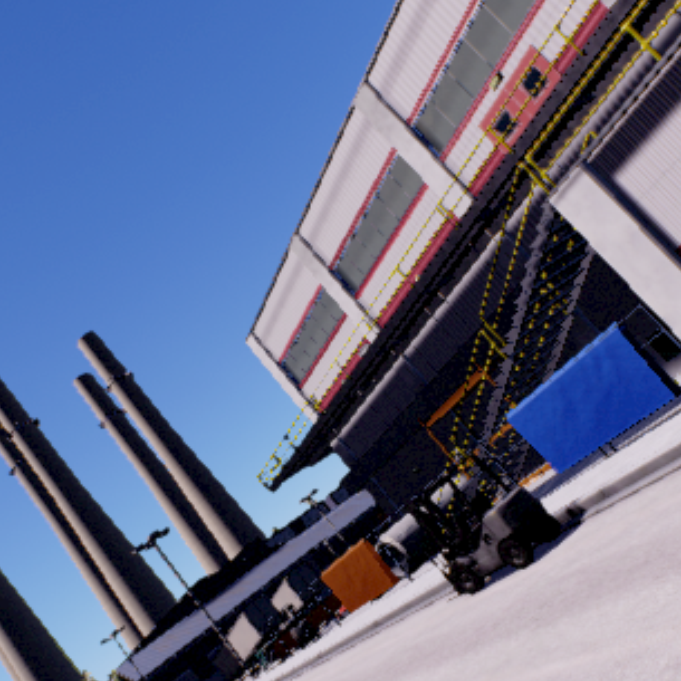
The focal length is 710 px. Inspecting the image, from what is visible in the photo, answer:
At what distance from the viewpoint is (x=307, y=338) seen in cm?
3681

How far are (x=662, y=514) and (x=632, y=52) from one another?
15.7 metres

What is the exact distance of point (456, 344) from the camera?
97.3 ft

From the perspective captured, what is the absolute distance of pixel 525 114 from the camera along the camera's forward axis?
24.0 meters

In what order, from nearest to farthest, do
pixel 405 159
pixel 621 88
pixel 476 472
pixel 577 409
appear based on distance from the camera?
pixel 577 409 → pixel 476 472 → pixel 621 88 → pixel 405 159

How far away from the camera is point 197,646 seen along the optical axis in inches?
2696

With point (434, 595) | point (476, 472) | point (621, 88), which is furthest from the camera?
point (621, 88)

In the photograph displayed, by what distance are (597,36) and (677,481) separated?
1215 centimetres

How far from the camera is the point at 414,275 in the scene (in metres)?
29.9

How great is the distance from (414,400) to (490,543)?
58.0 ft

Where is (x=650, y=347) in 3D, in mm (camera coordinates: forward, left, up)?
(23787, -9984, -411)

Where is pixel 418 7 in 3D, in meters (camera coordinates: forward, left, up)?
(25.37, -2.47, 10.55)

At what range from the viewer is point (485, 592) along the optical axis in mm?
13221

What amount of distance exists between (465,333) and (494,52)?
393 inches

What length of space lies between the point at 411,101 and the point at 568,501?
676 inches

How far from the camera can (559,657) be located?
6942mm

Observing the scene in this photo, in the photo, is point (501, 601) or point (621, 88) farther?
point (621, 88)

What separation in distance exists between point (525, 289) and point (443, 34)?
12022 mm

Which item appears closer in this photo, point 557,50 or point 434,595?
point 434,595

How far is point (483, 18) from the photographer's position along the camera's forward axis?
78.9 ft

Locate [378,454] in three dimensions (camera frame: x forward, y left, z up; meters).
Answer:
(33.90, -1.77, -5.64)

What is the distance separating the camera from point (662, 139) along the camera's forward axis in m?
13.5

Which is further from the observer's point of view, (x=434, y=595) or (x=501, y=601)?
(x=434, y=595)
